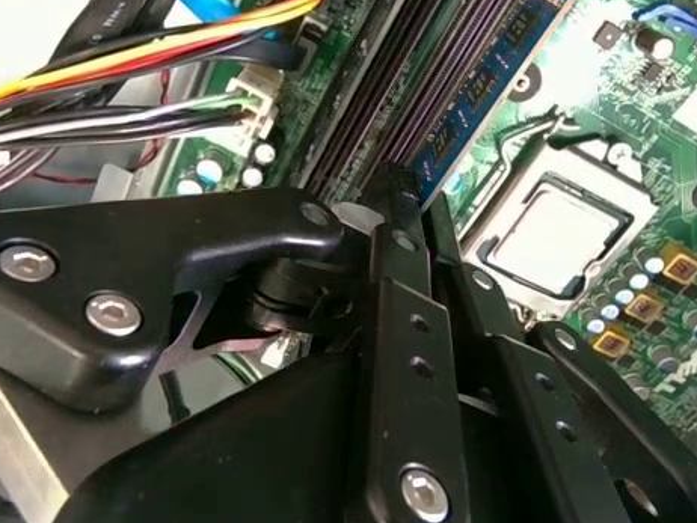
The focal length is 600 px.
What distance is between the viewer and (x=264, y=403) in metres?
0.078

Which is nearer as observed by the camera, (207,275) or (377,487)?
(377,487)

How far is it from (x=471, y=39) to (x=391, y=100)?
1.08 inches

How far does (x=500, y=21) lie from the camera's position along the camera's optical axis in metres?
0.156

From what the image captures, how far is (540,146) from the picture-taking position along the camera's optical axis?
17.7cm

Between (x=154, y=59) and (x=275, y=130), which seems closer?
(x=154, y=59)

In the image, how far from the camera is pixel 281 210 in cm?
11.3

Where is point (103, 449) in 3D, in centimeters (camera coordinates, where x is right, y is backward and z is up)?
(-2.9, -7.0, -2.2)

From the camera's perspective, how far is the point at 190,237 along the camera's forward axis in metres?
0.095

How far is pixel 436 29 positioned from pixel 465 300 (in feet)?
0.267

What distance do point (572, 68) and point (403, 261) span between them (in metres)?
0.091

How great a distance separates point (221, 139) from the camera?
155 millimetres

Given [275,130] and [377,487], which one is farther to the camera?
[275,130]

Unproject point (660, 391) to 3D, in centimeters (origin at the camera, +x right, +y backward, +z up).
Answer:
(12.3, -23.4, -5.1)

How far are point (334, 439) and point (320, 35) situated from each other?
11.3 centimetres

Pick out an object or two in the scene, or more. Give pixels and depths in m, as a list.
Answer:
- CPU socket [558,226]: 0.190 m

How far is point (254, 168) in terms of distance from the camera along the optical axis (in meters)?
0.176

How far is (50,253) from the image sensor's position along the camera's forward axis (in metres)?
0.079
